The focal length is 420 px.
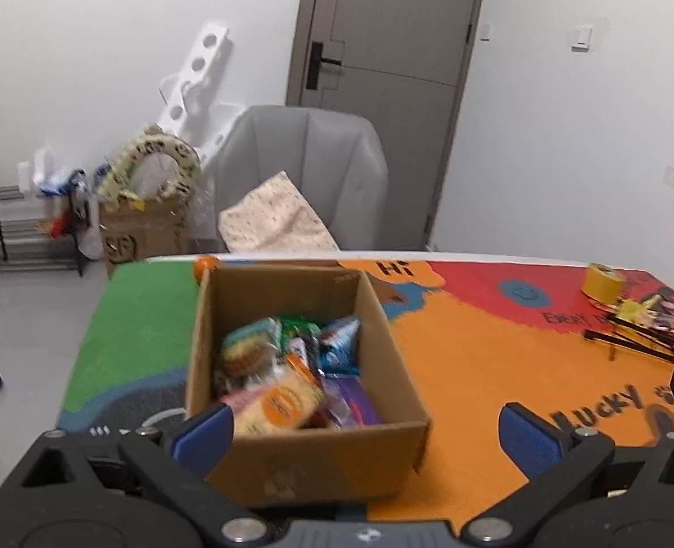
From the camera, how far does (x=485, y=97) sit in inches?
69.85

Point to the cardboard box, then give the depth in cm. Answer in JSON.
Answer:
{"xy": [309, 454], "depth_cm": 24.3}

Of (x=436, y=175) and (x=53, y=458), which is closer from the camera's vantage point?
(x=53, y=458)

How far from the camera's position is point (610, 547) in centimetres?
4.3

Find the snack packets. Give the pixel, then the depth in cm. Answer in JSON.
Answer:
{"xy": [287, 369], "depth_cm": 33.1}

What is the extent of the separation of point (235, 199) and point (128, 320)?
0.688m

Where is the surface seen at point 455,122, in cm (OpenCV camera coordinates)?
(60.8, -80.6, 206.0)

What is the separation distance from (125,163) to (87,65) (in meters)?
0.640

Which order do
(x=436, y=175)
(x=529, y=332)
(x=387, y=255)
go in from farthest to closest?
1. (x=436, y=175)
2. (x=387, y=255)
3. (x=529, y=332)

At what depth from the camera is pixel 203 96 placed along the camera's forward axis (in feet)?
5.758

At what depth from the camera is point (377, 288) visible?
1.981ft

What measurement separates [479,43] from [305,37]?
2.788 feet

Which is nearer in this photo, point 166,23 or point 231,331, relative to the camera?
point 231,331

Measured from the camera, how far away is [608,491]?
74mm

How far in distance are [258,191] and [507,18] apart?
4.637ft

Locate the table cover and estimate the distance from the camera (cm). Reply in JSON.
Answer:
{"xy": [485, 359], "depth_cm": 48.1}

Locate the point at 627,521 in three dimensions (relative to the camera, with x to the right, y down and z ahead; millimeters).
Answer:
(48, 40, 48)

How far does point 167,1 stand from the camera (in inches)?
59.14

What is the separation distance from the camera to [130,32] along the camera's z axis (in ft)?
5.005

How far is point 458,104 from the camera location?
2.012m
